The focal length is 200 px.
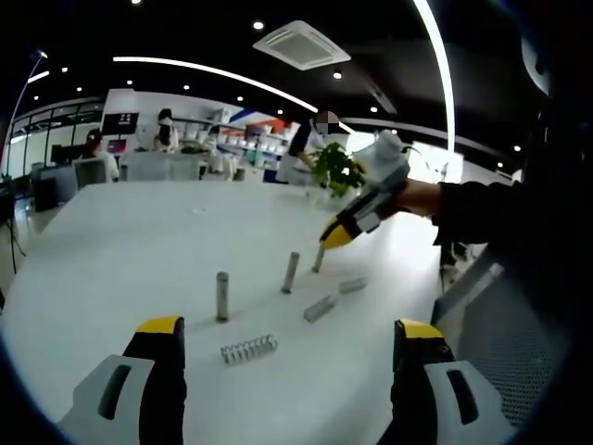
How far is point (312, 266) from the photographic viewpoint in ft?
1.145

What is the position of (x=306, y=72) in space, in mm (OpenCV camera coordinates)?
(219, -2957, 2834)

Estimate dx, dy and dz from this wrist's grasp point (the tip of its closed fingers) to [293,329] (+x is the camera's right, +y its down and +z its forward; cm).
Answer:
(-0.5, 5.1, 8.1)

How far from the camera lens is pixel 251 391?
0.116 meters

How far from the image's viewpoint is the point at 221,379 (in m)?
0.119

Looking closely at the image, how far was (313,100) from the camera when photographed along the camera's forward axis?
13.035 ft

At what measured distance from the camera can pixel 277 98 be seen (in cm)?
414.7

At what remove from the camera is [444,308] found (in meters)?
0.265

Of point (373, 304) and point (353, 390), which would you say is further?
point (373, 304)

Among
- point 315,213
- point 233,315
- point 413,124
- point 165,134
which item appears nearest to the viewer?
point 233,315

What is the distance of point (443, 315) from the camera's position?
0.253 meters

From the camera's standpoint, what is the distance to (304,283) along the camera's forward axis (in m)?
0.292

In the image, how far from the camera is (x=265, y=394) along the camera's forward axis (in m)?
0.116

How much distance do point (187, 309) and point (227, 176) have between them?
9.370 feet

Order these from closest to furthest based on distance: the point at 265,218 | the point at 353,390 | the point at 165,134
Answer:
the point at 353,390 → the point at 265,218 → the point at 165,134

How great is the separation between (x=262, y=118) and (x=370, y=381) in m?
5.455

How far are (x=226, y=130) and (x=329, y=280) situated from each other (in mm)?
4615

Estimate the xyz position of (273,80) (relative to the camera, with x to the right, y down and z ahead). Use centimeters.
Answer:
(-43.8, -314.7, 325.0)

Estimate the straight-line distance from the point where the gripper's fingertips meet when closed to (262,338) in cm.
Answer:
8.6

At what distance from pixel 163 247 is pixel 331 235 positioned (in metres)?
0.288

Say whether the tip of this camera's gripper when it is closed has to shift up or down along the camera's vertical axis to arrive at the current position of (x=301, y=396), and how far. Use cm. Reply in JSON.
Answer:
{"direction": "down", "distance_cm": 7.9}

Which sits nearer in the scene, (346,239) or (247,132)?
(346,239)

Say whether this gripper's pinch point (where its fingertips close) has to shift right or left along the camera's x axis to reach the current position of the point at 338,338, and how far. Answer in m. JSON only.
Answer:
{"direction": "right", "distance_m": 0.046}

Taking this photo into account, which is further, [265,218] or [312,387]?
[265,218]

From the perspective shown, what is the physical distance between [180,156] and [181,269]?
1133mm

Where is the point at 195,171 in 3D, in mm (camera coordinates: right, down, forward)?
(-655, -386, 1136)

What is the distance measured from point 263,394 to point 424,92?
3965 mm
